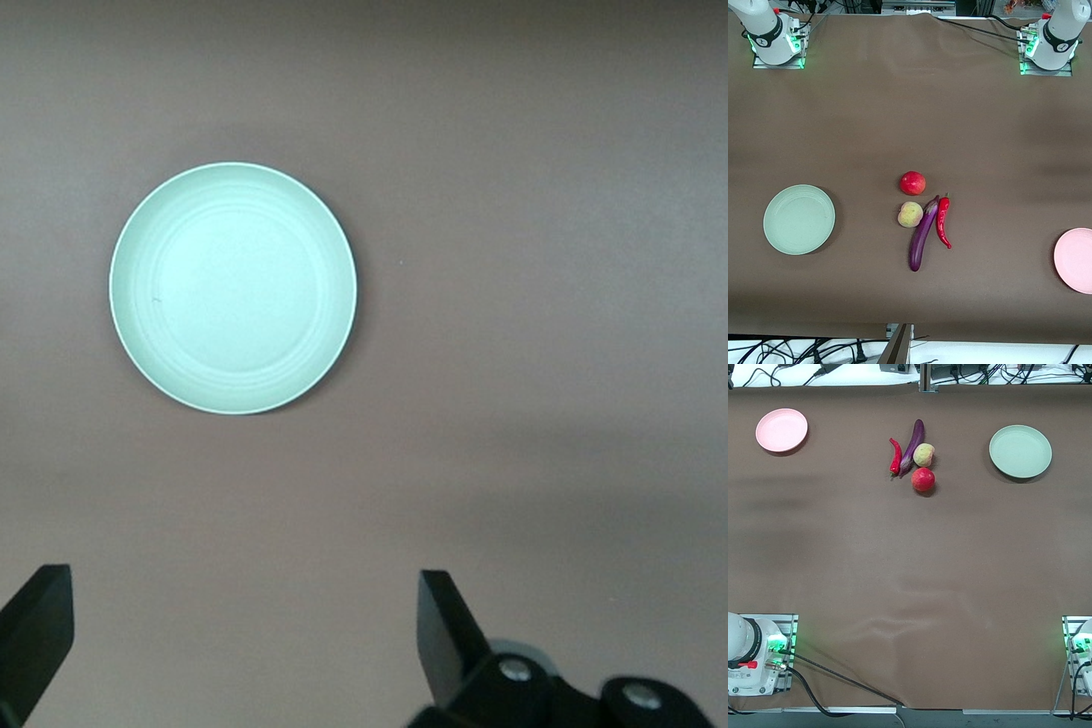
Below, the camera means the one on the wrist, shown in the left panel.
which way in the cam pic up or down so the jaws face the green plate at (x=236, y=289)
up
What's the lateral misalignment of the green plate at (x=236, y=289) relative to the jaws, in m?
0.03 left
